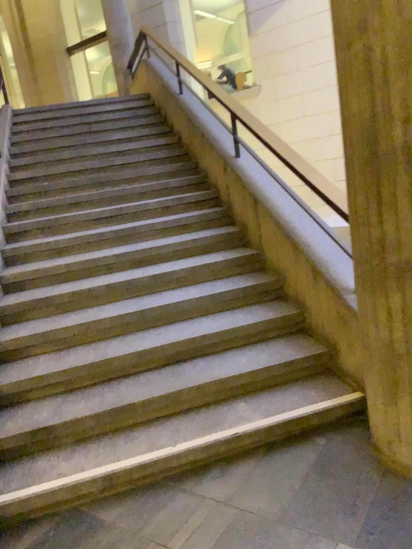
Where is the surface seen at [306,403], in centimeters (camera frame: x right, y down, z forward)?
(54, 72, 243)

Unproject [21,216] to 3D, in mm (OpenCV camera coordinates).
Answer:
(-1690, -478, 4188)

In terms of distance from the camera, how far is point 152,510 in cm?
205

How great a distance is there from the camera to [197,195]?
4.45 meters

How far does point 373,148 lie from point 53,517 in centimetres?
214

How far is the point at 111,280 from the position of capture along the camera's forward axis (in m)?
3.42

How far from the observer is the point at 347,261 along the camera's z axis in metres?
2.61

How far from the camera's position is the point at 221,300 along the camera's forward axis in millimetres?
3242

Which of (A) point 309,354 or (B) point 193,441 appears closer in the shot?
(B) point 193,441

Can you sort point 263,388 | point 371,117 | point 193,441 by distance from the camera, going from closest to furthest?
point 371,117 < point 193,441 < point 263,388

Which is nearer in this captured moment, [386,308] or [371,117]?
[371,117]

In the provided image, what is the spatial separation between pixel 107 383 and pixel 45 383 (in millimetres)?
357

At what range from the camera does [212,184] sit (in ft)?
14.4

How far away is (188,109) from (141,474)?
372 cm

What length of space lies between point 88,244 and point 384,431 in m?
2.69

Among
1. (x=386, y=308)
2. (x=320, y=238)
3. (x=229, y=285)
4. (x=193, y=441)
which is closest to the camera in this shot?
(x=386, y=308)

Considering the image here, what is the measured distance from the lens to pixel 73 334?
3.03 metres

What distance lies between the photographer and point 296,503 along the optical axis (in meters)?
1.94

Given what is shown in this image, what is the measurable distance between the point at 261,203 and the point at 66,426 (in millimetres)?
2044

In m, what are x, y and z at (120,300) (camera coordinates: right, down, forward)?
(-0.61, 0.23, 3.26)

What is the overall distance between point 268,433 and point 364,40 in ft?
6.01

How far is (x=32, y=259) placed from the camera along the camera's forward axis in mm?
3625

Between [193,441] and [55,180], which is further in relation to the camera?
[55,180]
